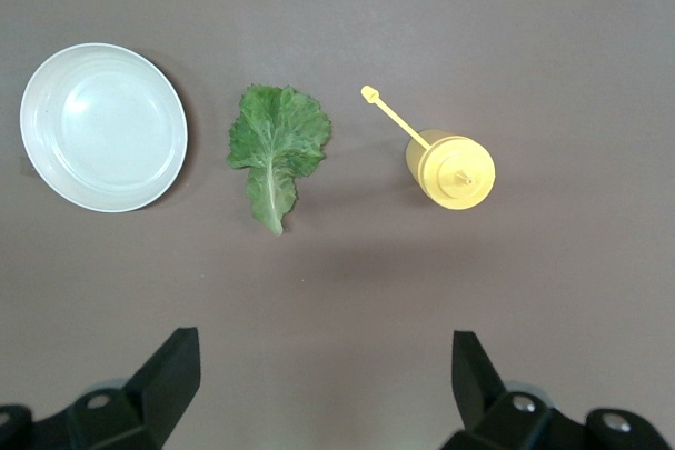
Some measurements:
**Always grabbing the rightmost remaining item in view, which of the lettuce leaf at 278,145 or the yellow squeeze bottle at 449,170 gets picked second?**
The lettuce leaf

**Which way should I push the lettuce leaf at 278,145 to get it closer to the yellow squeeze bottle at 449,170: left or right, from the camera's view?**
Right

